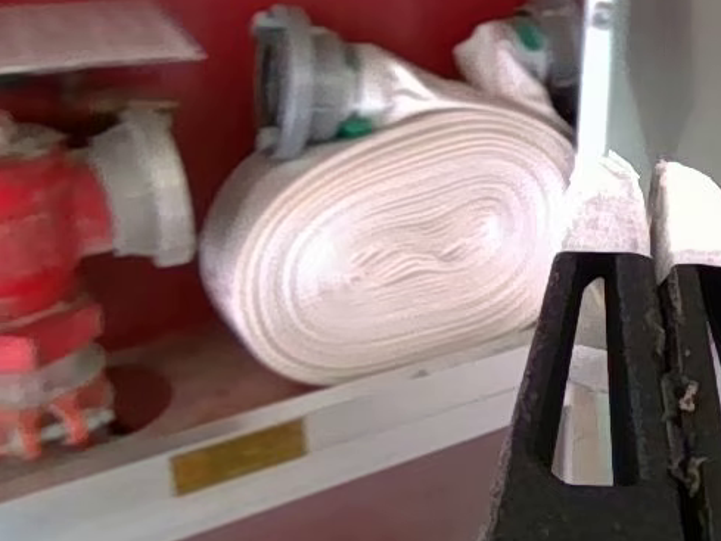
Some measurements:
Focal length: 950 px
- point <528, 24> depth from viewpoint (centimetres): 76.6
- closest to lens, point <115, 43> or point <522, 71>: point <115, 43>
- depth at point <263, 469> (centimetres): 72.1
- est. distance point <325, 342> to point <115, 43> (centimetres): 26.3
- depth reading for point <260, 289> (centimetres): 70.4
